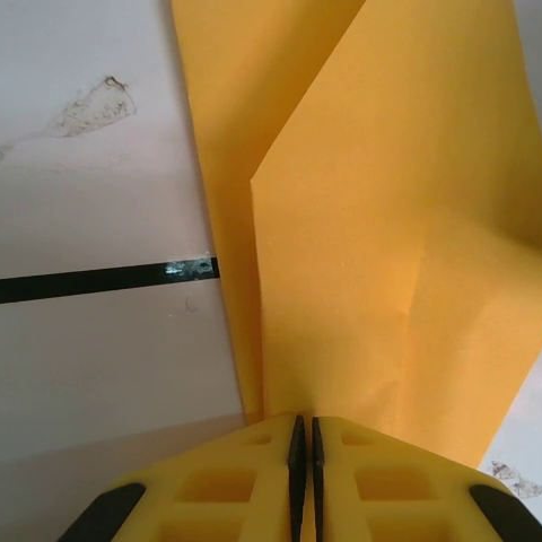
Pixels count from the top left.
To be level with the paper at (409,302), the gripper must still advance 18 millimeters.
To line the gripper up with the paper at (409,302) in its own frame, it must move 22 millimeters up.
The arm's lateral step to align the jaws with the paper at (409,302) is 23 millimeters to the right.
